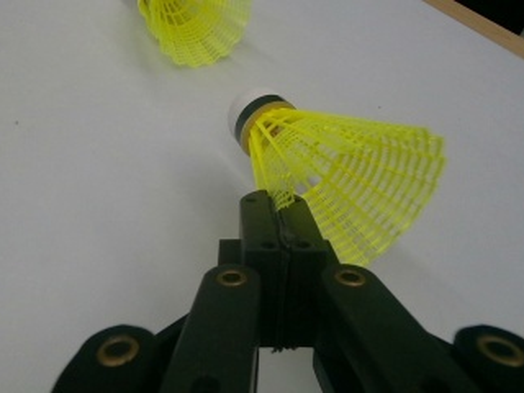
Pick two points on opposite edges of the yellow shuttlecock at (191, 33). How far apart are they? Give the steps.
Actual span ≈ 5.9 cm
Endpoints: (153, 33), (243, 33)
Span in pixels = 243 - 153 = 90 px
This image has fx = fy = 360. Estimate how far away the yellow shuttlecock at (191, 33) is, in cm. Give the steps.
Depth = focal length · actual span / span in pixels = 360 · 5.9 / 90 = 23.6 cm
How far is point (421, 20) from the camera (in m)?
0.316
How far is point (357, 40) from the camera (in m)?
0.277
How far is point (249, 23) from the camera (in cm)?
26.6
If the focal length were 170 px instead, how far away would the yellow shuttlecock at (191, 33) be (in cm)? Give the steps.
Depth = focal length · actual span / span in pixels = 170 · 5.9 / 90 = 11.1 cm
